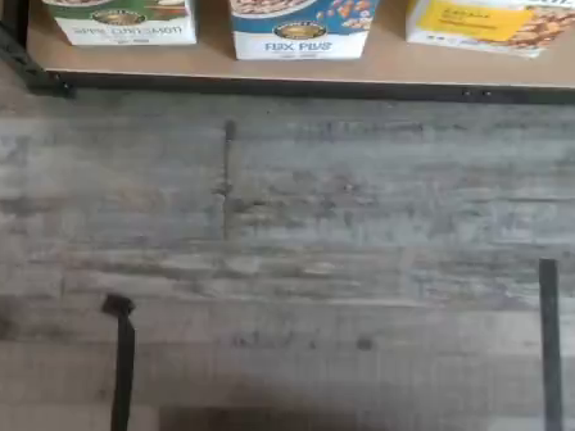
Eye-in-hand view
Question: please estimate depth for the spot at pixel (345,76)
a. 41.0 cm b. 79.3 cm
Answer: b

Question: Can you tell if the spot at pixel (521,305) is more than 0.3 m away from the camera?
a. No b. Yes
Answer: b

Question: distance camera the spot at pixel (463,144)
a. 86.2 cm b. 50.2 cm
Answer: a

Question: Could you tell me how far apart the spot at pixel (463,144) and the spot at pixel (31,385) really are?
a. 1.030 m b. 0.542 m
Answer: b

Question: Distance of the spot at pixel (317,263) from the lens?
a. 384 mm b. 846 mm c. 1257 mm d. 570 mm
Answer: b

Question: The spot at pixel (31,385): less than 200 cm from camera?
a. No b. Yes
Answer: b

